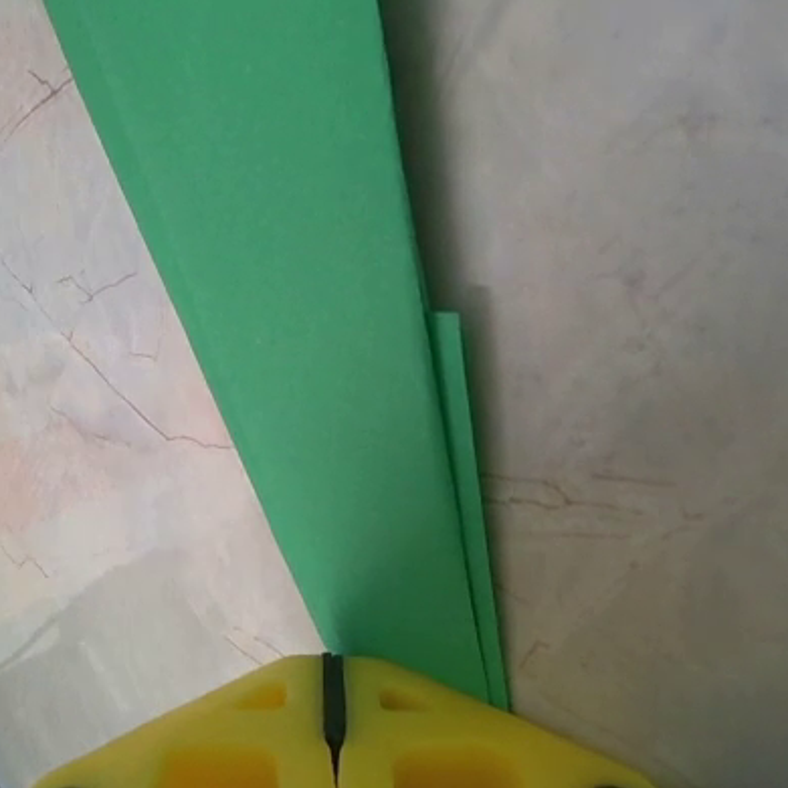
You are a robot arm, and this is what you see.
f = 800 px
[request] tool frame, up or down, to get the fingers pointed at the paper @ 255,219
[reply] Up.
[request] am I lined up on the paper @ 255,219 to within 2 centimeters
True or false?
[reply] False.
